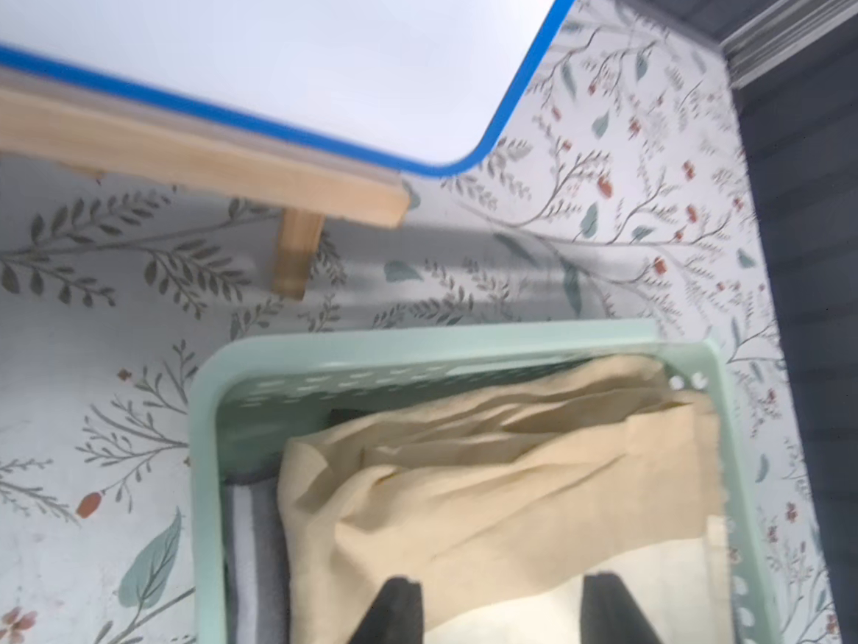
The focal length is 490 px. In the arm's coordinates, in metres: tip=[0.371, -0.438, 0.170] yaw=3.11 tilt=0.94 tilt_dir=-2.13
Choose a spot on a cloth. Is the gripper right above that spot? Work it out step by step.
Cloth: at (488, 493)
Going straight down, the gripper lands at: (366, 557)
Gap right in the picture ≈ 0.046 m
Gap up in the picture ≈ 0.017 m
Picture right, in the arm's axes = (cos(yaw), sin(yaw)) = (cos(3.11), sin(3.11)) = (-1.000, 0.032)
Picture up, in the arm's axes = (-sin(yaw), cos(yaw)) = (-0.032, -1.000)
Move = gap right × picture right + gap up × picture up = 0.046 × (-1.000, 0.032) + 0.017 × (-0.032, -1.000) = (-0.047, -0.016) m
Target = tip + move = (0.371, -0.438) + (-0.047, -0.016) = (0.324, -0.454) m
Distance to move = √((-0.047)² + (-0.016)²) = 0.050 m
Lined up (within 0.02 m)? 0.050 ≥ 0.02, so no
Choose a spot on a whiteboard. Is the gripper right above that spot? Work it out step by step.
Whiteboard: at (336, 15)
Going straight down, the gripper lands at: (366, 557)
Gap right in the picture ≈ -0.035 m
Gap up in the picture ≈ 0.136 m
Picture right, in the arm's axes = (cos(yaw), sin(yaw)) = (cos(3.11), sin(3.11)) = (-1.000, 0.032)
Picture up, in the arm's axes = (-sin(yaw), cos(yaw)) = (-0.032, -1.000)
Move = gap right × picture right + gap up × picture up = -0.035 × (-1.000, 0.032) + 0.136 × (-0.032, -1.000) = (0.031, -0.137) m
Target = tip + move = (0.371, -0.438) + (0.031, -0.137) = (0.402, -0.575) m
Distance to move = √(0.031² + (-0.137)²) = 0.140 m
Lined up (within 0.02 m)? 0.140 ≥ 0.02, so no
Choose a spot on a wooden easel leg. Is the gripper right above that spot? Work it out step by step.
Wooden easel leg: at (302, 226)
Going straight down, the gripper lands at: (366, 557)
Gap right in the picture ≈ -0.024 m
Gap up in the picture ≈ 0.111 m
Picture right, in the arm's axes = (cos(yaw), sin(yaw)) = (cos(3.11), sin(3.11)) = (-1.000, 0.032)
Picture up, in the arm's axes = (-sin(yaw), cos(yaw)) = (-0.032, -1.000)
Move = gap right × picture right + gap up × picture up = -0.024 × (-1.000, 0.032) + 0.111 × (-0.032, -1.000) = (0.020, -0.112) m
Target = tip + move = (0.371, -0.438) + (0.020, -0.112) = (0.391, -0.550) m
Distance to move = √(0.020² + (-0.112)²) = 0.114 m
Lined up (within 0.02 m)? 0.114 ≥ 0.02, so no
